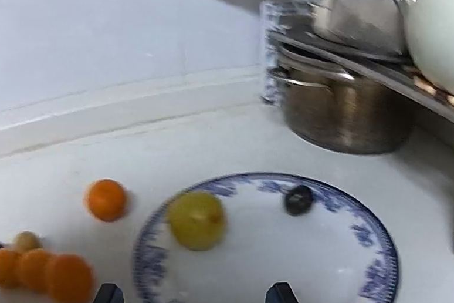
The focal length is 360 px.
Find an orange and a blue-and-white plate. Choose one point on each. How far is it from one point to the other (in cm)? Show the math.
Orange: at (105, 199), depth ≈ 32.7 cm
Blue-and-white plate: at (336, 255), depth ≈ 28.5 cm
Gap across the image ≈ 20.7 cm
Depth gap = 32.7 - 28.5 = 4.2 cm
Straight-line distance = √(gap across the image² + depth gap²) = √(20.7² + 4.2²) = 21.1 cm
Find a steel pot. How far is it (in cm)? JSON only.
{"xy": [336, 109], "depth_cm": 39.8}
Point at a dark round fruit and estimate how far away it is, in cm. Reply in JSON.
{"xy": [298, 199], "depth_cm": 32.1}
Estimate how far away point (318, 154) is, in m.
0.427
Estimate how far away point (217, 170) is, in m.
0.408
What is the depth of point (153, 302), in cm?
24.7
